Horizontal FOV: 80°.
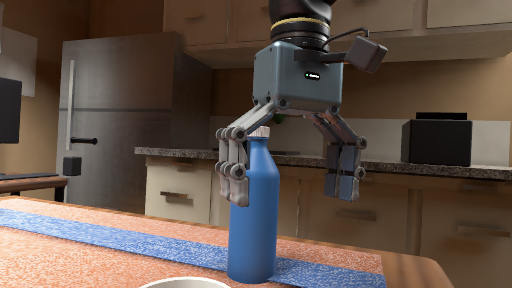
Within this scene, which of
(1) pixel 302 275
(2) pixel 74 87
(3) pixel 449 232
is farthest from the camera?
(2) pixel 74 87

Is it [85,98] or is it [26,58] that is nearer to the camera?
[85,98]

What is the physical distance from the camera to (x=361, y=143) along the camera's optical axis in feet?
1.104

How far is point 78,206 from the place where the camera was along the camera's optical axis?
0.923 metres

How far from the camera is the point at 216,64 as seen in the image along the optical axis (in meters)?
2.890

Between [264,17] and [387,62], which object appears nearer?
[264,17]

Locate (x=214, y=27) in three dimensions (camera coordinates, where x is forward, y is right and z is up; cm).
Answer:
(241.3, -32.8, 92.0)

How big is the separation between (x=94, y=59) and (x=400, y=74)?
8.660 ft

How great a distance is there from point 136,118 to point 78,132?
0.651 m

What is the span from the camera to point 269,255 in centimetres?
45.6

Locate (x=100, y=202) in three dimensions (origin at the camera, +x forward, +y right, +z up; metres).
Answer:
(2.651, -1.349, -0.507)

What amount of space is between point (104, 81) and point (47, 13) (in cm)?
130.4

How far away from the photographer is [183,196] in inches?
90.74

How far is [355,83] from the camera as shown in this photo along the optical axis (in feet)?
8.675

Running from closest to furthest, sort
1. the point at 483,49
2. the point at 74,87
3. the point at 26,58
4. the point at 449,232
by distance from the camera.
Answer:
the point at 449,232 → the point at 483,49 → the point at 74,87 → the point at 26,58

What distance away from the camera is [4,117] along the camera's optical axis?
6.688 feet

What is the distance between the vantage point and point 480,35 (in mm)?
1885

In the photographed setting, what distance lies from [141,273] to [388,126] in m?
2.470

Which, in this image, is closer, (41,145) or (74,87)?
(74,87)

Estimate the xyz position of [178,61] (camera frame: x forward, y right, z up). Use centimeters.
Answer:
(249.0, -63.1, 67.2)

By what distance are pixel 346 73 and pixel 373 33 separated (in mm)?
652

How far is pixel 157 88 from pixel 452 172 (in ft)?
7.000

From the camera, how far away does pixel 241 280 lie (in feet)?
1.468
